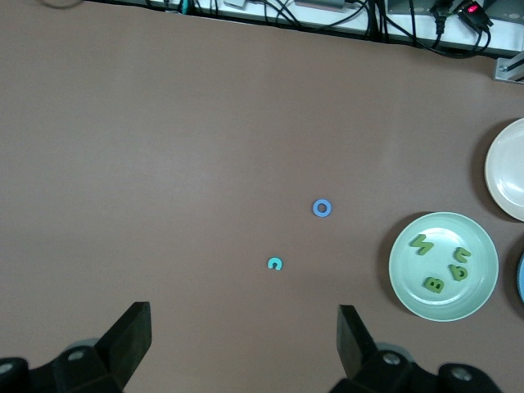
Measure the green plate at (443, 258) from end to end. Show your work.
Physical span: about 19.5 cm
Opposite edges: (405, 305), (481, 228)
Span in pixels = sqrt((481 - 405)^2 + (305 - 228)^2) = 108 px
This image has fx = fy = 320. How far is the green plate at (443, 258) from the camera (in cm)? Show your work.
Distance = focal length * physical span / span in pixels = 320 * 19.5 / 108 = 57.8 cm
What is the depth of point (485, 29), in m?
0.574
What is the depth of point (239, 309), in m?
0.592
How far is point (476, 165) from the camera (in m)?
0.592
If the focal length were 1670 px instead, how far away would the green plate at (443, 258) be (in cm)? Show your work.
Distance = focal length * physical span / span in pixels = 1670 * 19.5 / 108 = 301.5 cm
